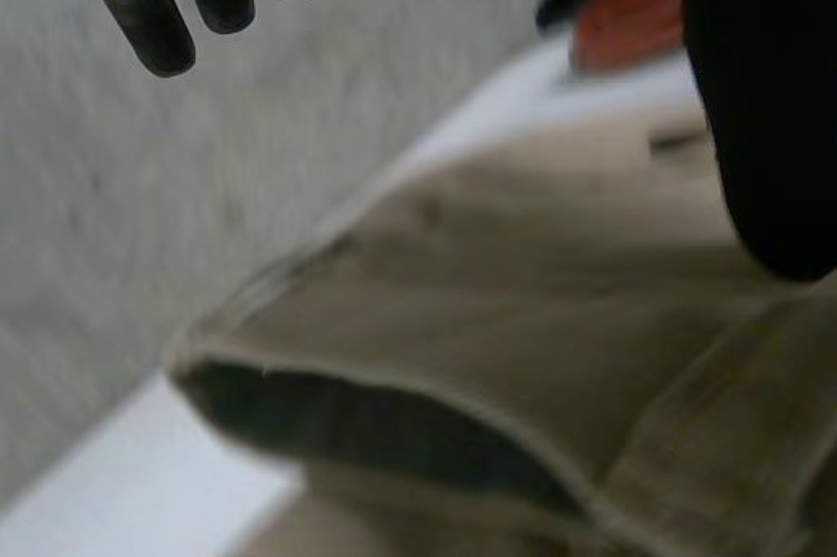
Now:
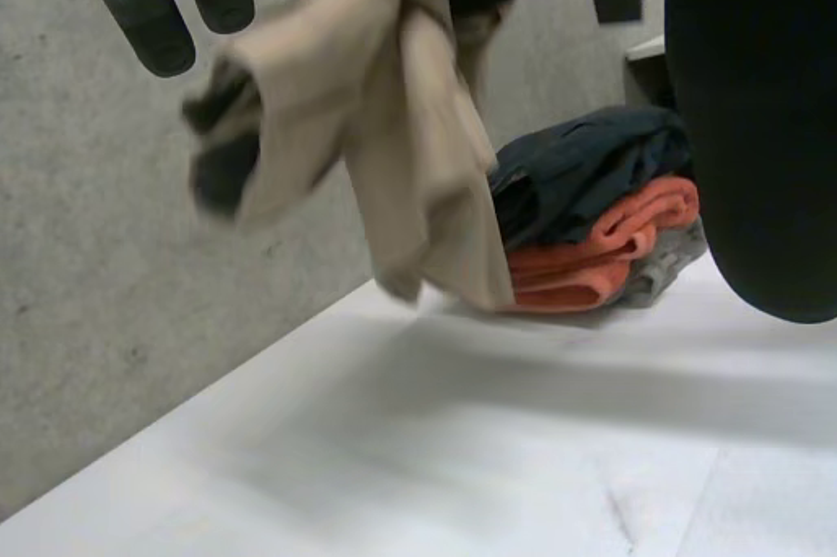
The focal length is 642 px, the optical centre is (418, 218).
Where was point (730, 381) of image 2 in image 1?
out of view
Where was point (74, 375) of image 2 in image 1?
[171, 241]
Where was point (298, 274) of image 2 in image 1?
[389, 102]
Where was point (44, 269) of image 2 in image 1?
[107, 135]
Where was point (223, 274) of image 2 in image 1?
[304, 113]
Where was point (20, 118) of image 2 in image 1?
out of view
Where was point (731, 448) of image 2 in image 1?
out of view
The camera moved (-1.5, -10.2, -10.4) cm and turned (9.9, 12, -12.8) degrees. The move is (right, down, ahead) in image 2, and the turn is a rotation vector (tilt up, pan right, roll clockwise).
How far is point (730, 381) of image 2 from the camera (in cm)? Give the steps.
Match in image 1: out of view, so can't triangulate
Depth: about 45.9 cm
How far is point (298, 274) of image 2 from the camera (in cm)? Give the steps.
Match in image 1: (389, 102)
Lens distortion: small
Corrected for the turn = (389, 102) rotated by (-9.9, -12, 12.8) degrees = (268, 193)
Shift in y = 193 - 274 = -81 px
Pixels from centre = 193 - 218 = -25 px
Depth = (focal length * move down - pixels from centre * move ahead) / shift = (642 * (-10.2) - (-25) * (-10.4)) / (-81) = (-6548.4 - 260) / (-81) = -6808.4 / (-81) = 84.1 cm
